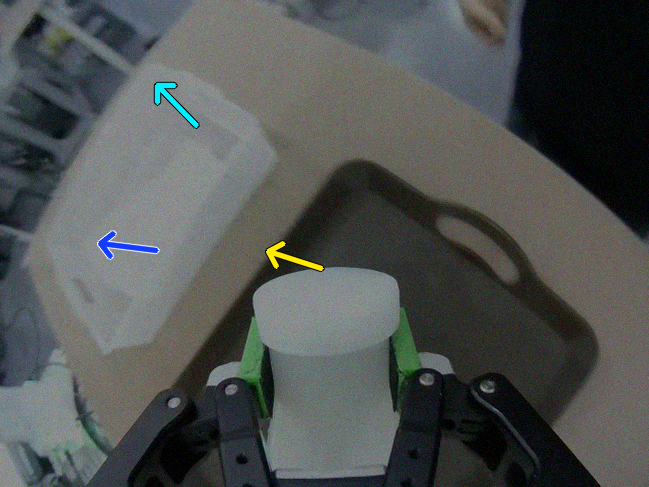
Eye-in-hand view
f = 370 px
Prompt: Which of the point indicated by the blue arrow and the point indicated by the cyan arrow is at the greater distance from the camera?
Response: the point indicated by the cyan arrow

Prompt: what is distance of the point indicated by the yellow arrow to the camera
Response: 36.8 centimeters

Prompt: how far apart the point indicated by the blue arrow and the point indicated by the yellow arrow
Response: 17.5 centimeters

